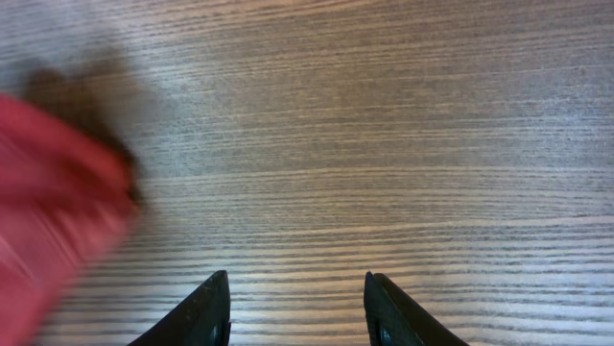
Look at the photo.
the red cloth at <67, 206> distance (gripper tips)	0.151 metres
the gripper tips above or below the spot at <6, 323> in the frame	above
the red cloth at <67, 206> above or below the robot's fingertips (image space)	above
